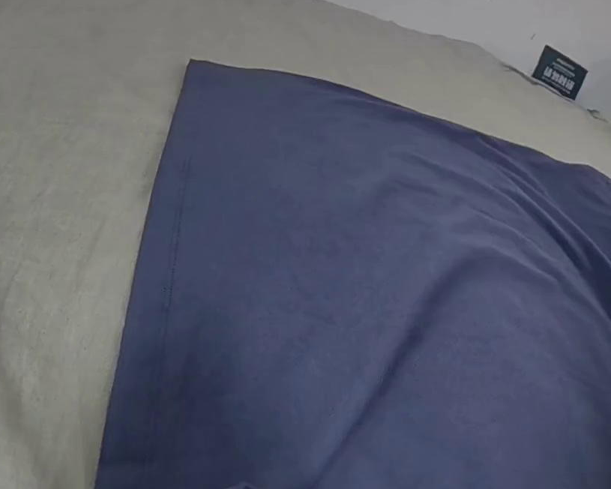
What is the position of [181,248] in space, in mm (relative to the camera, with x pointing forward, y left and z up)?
(223, 66, -1)

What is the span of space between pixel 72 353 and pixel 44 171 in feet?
0.47

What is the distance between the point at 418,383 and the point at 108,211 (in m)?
0.20

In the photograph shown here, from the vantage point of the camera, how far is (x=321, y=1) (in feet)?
3.13

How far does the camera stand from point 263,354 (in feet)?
0.63

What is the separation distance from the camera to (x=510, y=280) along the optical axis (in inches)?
11.93

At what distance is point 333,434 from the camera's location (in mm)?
173

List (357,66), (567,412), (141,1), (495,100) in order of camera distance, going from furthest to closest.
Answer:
(495,100) → (141,1) → (357,66) → (567,412)

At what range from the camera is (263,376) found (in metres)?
0.18

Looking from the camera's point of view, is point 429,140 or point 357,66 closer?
point 429,140

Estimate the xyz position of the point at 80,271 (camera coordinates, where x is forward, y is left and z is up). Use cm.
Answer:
(19.4, 11.3, -1.1)

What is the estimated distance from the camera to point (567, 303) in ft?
1.04

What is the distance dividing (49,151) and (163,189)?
9.3 centimetres

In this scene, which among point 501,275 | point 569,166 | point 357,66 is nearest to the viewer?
point 501,275

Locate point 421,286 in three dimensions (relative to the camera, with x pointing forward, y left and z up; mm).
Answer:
(262, -73, -24)

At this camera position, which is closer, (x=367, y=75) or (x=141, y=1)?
(x=367, y=75)

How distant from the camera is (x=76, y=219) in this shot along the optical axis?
0.22 meters

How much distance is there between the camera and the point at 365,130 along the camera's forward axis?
38.7 cm

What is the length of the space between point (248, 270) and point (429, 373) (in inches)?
4.40

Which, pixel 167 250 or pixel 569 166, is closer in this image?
pixel 167 250

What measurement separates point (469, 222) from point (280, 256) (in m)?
0.18

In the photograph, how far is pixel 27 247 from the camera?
194mm
